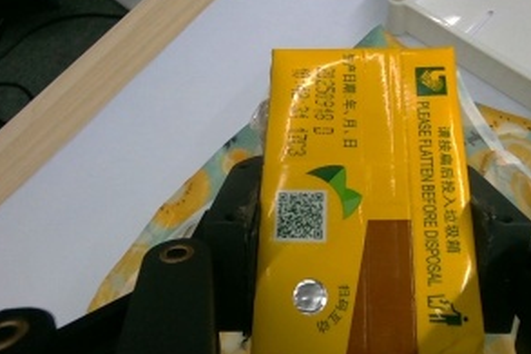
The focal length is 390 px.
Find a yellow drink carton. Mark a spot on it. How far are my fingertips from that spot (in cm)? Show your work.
Where the fingertips would meet: at (351, 184), depth ≈ 11.2 cm
Yellow drink carton: at (368, 215), depth ≈ 8.0 cm
Forward = object depth − fingertip depth = 8.0 − 11.2 = -3.2 cm
Right of the fingertips ≈ 0.1 cm
Down from the fingertips ≈ 0.4 cm
Total distance = √(forward² + right² + down²) = √((-3.2)² + 0.1² + 0.4²) = 3.2 cm
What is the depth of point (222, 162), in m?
0.266
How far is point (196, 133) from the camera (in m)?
0.308
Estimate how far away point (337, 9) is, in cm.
33.2
